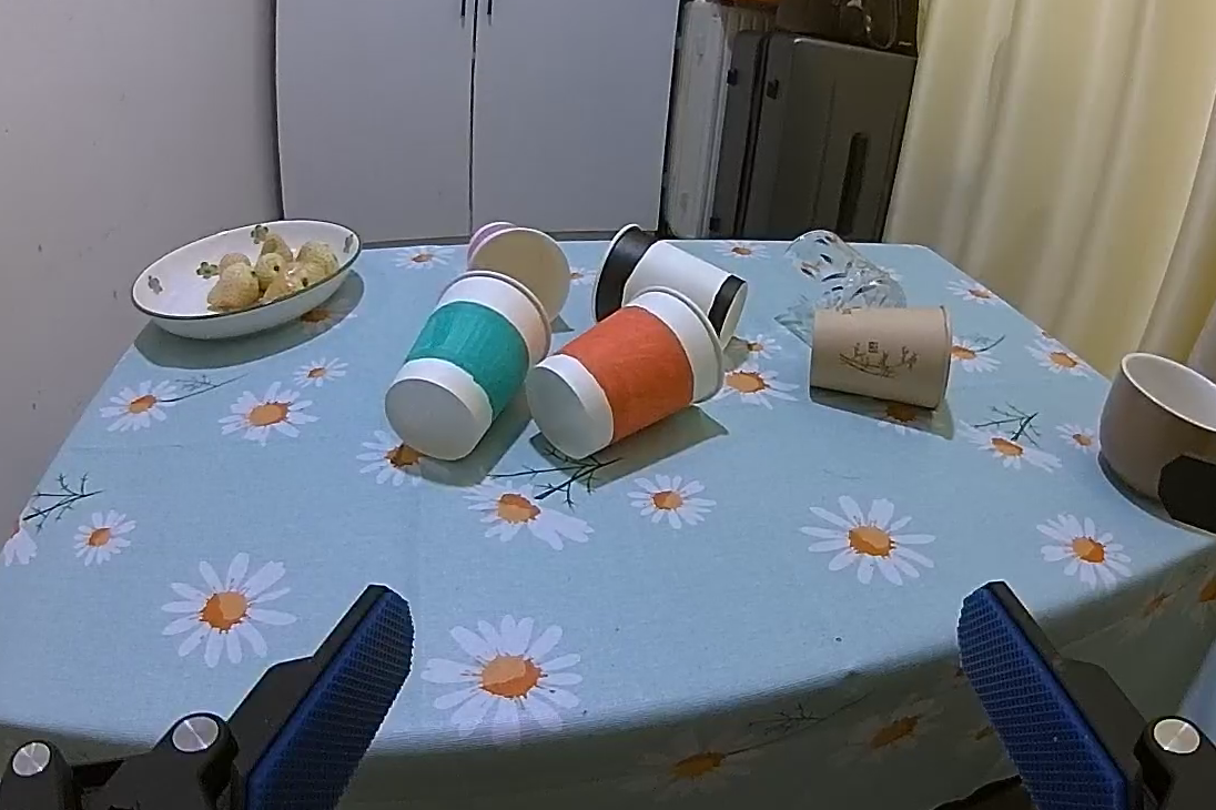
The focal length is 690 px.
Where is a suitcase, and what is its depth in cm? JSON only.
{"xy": [812, 112], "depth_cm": 125.8}
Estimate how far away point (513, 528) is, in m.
0.312
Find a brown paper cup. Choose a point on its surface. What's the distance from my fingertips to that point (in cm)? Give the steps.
Where the fingertips would meet: pixel (690, 581), depth ≈ 13.1 cm
Brown paper cup: pixel (893, 353), depth ≈ 41.2 cm
Forward = object depth − fingertip depth = 41.2 − 13.1 = 28.1 cm
Right of the fingertips ≈ 12.5 cm
Down from the fingertips ≈ -6.5 cm
Distance = √(forward² + right² + down²) = √(28.1² + 12.5² + (-6.5)²) = 31.4 cm
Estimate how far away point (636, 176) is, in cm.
173.6
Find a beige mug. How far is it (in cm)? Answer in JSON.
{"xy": [1164, 413], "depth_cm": 34.2}
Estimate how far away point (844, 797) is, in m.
0.336
